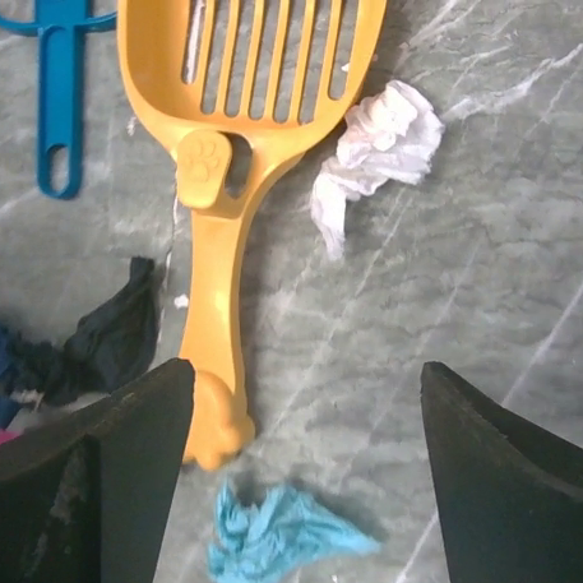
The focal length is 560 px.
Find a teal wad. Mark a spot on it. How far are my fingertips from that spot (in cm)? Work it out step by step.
Where the fingertips would meet: at (303, 373), depth ≈ 14.9 cm
Teal wad: at (273, 542), depth ≈ 21.8 cm
Ahead = object depth - fingertip depth = 21.8 - 14.9 = 6.9 cm
Right of the fingertips ≈ -1.5 cm
Down from the fingertips ≈ 7.6 cm
Distance = √(ahead² + right² + down²) = √(6.9² + (-1.5)² + 7.6²) = 10.4 cm
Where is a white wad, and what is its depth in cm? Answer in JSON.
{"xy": [374, 133], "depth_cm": 20.7}
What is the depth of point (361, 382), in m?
0.230
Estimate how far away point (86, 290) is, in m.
0.253
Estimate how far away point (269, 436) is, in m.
0.239
